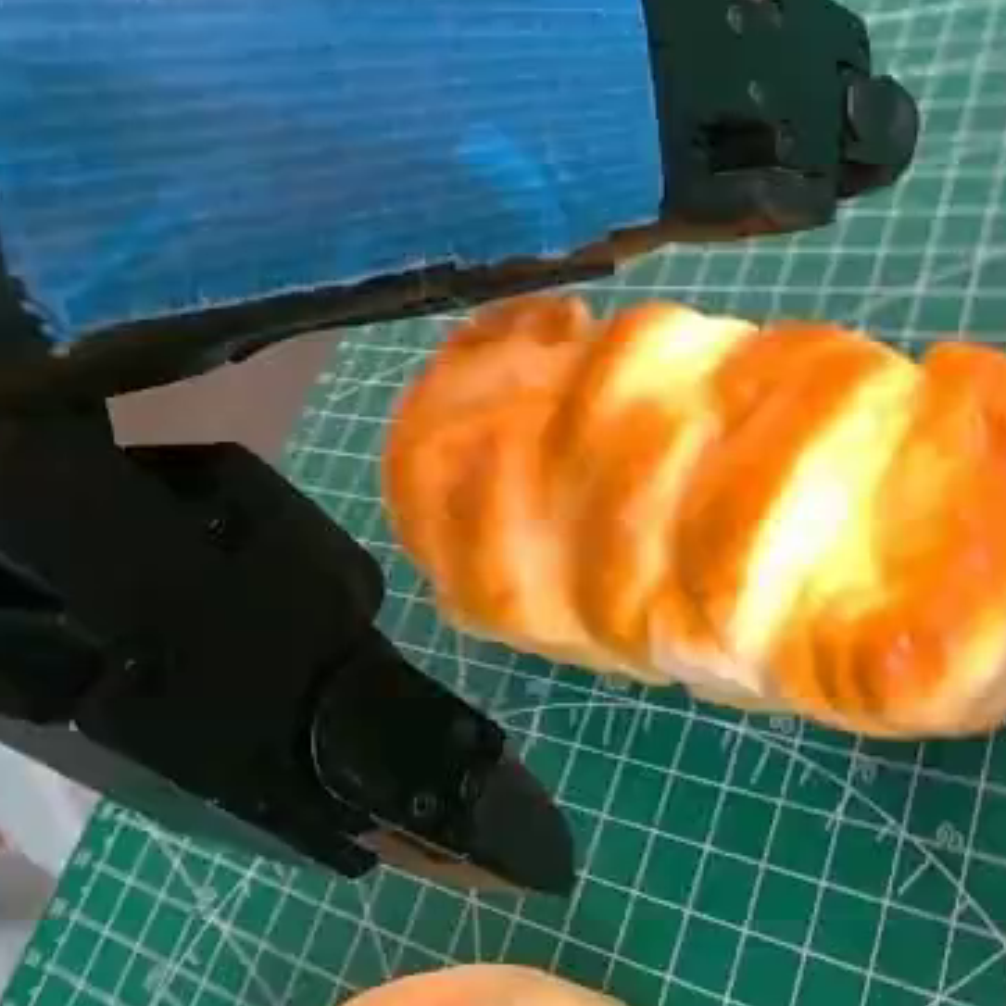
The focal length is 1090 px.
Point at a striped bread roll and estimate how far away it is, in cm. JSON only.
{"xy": [804, 521], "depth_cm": 14.7}
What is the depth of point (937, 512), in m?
0.145
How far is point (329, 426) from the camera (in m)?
0.262
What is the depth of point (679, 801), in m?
0.178
